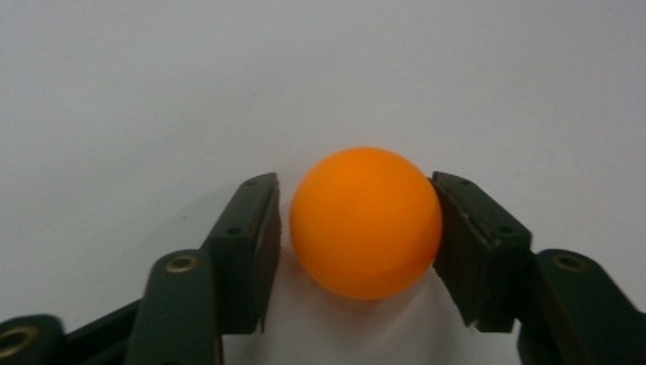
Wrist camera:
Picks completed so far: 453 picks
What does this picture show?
A smooth orange ball sits between the two dark fingers of a gripper, above a plain whitish surface.
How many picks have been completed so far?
453 picks
Is the white sheet located at <136, 82> located more distant from the camera compared to the surface at <535, 338>? Return JSON.
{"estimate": true}
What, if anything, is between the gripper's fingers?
An orange ball is between the fingers.
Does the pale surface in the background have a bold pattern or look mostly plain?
It looks mostly plain, with only a few faint specks and soft shadows.
